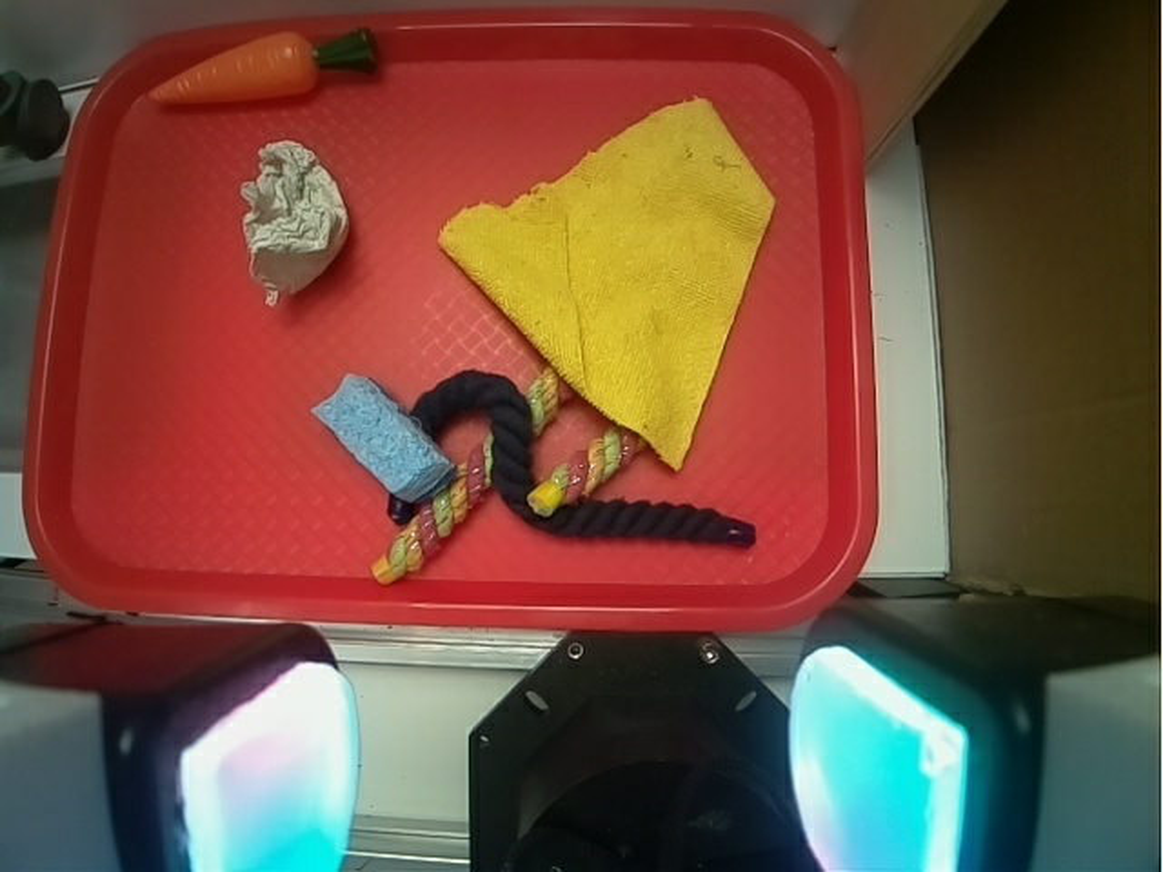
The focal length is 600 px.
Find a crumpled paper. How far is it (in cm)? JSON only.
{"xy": [293, 218], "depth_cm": 25.7}
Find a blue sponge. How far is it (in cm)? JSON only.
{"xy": [384, 438], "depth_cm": 25.2}
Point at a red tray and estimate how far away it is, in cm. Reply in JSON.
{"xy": [184, 527], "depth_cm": 29.1}
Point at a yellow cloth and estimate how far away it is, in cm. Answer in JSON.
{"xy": [627, 273], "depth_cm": 28.4}
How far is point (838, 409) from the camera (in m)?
0.278
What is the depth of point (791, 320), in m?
0.287
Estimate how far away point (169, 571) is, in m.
0.288
